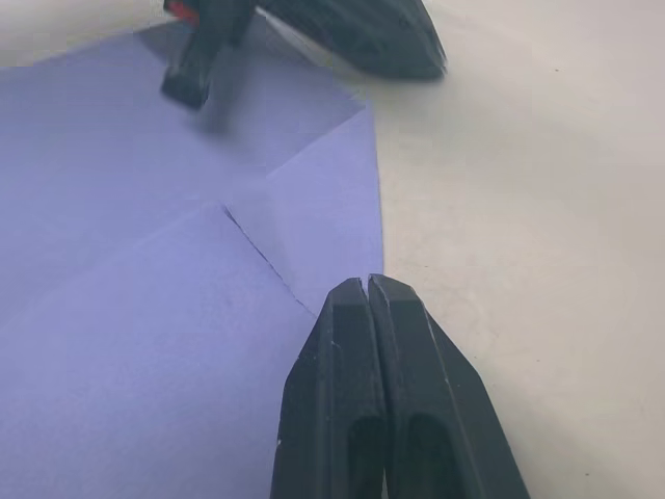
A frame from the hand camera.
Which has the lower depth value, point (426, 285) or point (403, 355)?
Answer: point (403, 355)
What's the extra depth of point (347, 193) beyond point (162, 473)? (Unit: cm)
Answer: 4.5 cm
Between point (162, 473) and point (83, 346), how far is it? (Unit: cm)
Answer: 3.4 cm
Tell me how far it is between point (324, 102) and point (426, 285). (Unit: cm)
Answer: 7.7 cm
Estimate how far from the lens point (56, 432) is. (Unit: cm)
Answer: 8.2 cm
